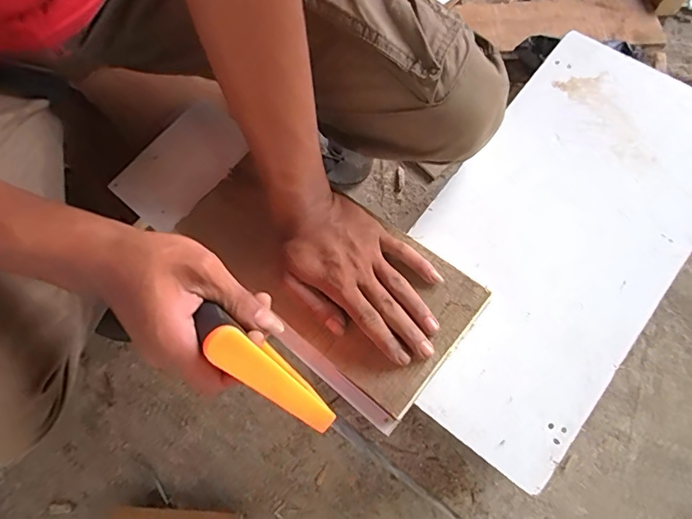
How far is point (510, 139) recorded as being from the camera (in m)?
0.47

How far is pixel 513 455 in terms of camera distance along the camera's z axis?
0.39 metres

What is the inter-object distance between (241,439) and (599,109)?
59.9 cm

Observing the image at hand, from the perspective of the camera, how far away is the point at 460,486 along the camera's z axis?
62.4 centimetres

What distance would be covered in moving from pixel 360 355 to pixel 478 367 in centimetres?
10.5

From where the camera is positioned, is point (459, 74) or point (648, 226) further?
point (648, 226)

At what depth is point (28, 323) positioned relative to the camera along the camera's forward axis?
39.8 centimetres

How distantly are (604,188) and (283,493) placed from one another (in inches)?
21.15

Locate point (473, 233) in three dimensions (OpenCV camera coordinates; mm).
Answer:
(125, -25, 460)

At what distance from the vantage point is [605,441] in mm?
618

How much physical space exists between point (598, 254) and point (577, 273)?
0.03 metres

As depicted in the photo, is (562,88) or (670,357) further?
(670,357)

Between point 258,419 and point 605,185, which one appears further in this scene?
point 258,419

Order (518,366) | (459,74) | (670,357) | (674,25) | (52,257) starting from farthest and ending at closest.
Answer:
(674,25), (670,357), (518,366), (459,74), (52,257)

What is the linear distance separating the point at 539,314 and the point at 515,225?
0.09m

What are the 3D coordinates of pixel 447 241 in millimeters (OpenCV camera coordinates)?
(99, -17, 459)

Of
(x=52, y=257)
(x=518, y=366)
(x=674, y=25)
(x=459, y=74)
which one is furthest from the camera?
(x=674, y=25)

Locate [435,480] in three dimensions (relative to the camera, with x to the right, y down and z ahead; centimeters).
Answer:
(12.0, 28.8, 63.1)

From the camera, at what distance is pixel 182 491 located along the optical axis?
66.5cm

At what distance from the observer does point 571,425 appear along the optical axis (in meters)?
0.39

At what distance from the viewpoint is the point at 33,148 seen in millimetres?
456

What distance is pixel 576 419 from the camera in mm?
391

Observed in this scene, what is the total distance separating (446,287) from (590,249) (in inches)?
5.72
